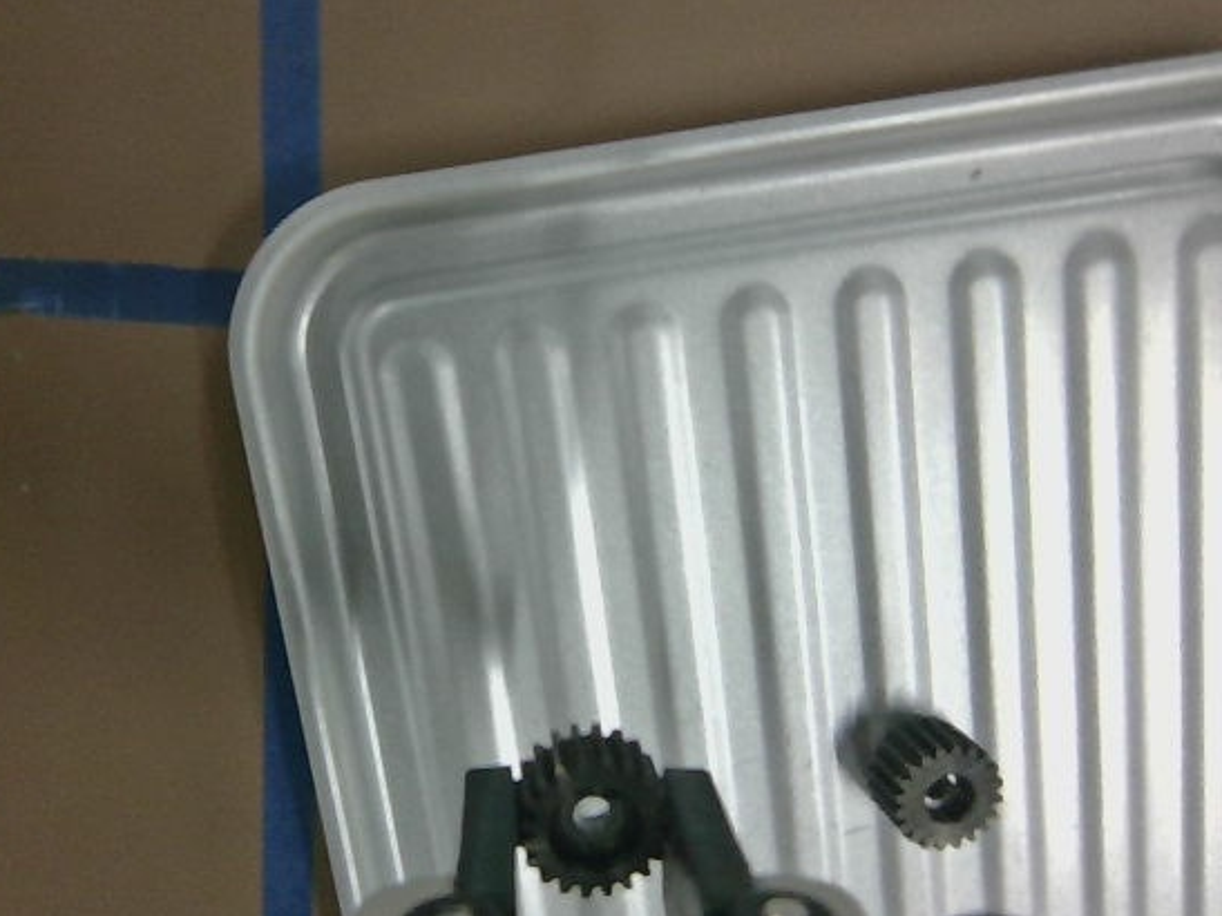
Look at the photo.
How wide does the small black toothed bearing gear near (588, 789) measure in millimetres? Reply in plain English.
20 millimetres wide.
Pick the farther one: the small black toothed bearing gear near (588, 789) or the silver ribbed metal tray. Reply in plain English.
The silver ribbed metal tray is more distant.
